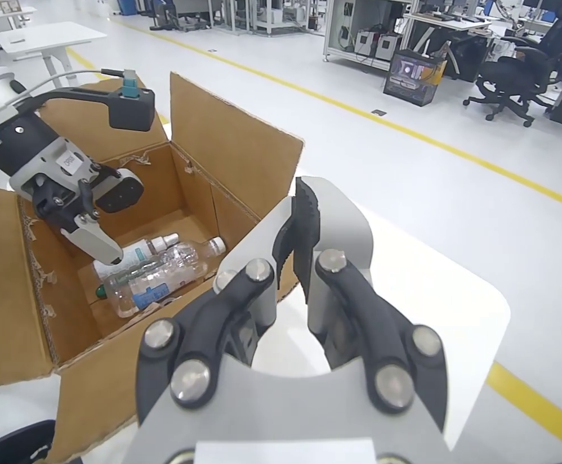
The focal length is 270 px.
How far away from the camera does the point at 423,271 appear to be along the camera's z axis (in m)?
0.48

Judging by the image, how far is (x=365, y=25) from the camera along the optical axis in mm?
2908

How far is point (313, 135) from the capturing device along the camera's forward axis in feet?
6.46

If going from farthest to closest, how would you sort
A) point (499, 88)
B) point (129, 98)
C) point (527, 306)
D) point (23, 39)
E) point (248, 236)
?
point (499, 88)
point (23, 39)
point (527, 306)
point (129, 98)
point (248, 236)

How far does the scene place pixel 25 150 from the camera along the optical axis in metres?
0.23

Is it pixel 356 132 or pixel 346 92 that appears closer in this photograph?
pixel 356 132

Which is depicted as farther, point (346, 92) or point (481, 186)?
point (346, 92)

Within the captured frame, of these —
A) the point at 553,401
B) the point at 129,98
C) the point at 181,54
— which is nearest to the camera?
the point at 129,98

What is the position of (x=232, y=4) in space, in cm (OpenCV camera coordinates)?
(-84.9, -369.9, 397.9)

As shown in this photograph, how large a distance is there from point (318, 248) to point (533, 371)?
127.7cm

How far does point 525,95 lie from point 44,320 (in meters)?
3.44

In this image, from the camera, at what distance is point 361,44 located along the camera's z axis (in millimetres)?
2869

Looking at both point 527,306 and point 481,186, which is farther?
point 481,186

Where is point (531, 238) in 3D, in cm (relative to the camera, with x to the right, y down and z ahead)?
(132.4, 5.0, 132.0)

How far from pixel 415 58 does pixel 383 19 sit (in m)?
1.12

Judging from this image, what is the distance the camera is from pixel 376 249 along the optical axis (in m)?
0.52

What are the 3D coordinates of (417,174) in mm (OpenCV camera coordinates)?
(863, -357, 1664)

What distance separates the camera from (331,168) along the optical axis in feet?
5.56

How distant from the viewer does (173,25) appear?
4.19 metres

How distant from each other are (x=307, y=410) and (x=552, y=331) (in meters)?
1.46

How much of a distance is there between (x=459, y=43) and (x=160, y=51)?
144.22 inches

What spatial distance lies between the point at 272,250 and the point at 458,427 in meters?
0.40

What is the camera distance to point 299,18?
13.826 ft
